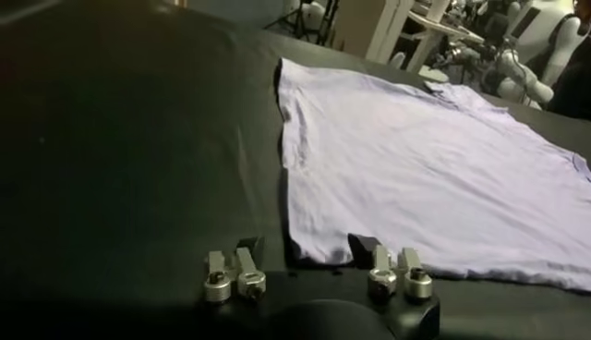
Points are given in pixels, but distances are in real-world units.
How much is the distance from point (x=274, y=113) to point (x=119, y=13)?
Answer: 0.332 m.
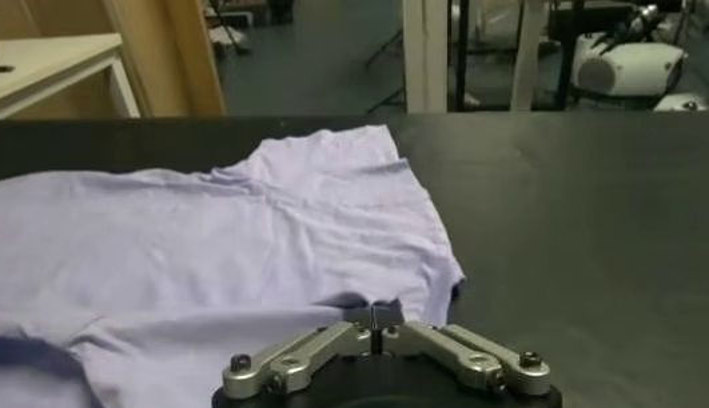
How much is the distance from point (x=115, y=350) to point (x=282, y=27)?
Answer: 4.995 m.
